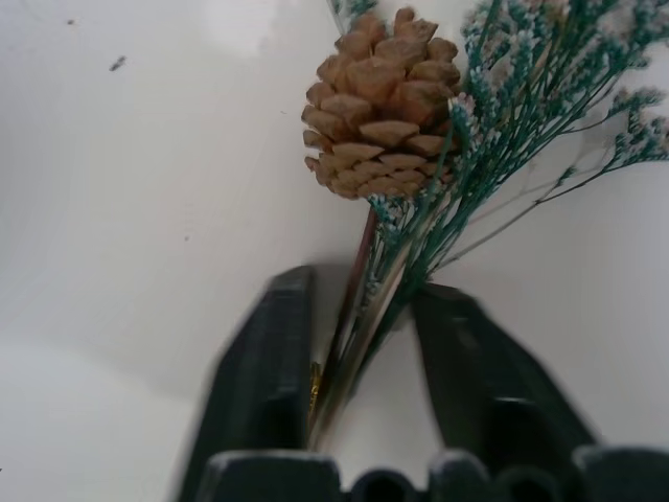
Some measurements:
For this image, is the camera closer to the surface at (289, 331) or not, when compared with the surface at (330, 407)? (Y/N) Y
From where this photo was taken, how far away is the surface at (393, 194)? Answer in cm. Round it. 9
From the camera, how far is the surface at (418, 188)? Answer in cm. Round it. 9
camera to the surface at (650, 147) distance pls
Answer in cm. Round it. 10
What's the distance to the surface at (24, 16) from the camera position? Answer in cm. Round it. 10
Give the 3D distance separating the surface at (650, 147) and the surface at (393, 194). Answer in cm. Round it. 7
What's the depth to the surface at (430, 290)? Answer in cm. Round it. 9
